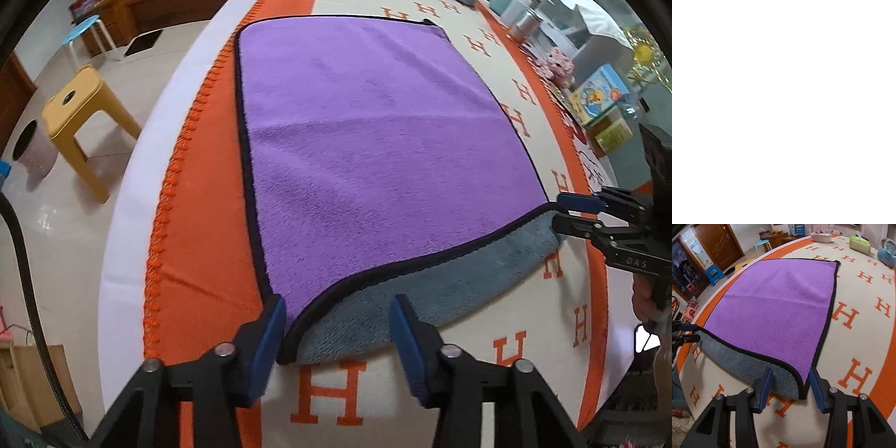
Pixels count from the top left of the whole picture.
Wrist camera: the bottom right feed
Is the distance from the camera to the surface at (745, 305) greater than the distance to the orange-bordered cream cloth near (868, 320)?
yes
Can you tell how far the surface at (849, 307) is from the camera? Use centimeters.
16.4 centimeters
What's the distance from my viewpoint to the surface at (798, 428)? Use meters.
0.107 meters
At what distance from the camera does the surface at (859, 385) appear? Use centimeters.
11.2 centimeters
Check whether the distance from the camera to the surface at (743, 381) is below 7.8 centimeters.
no
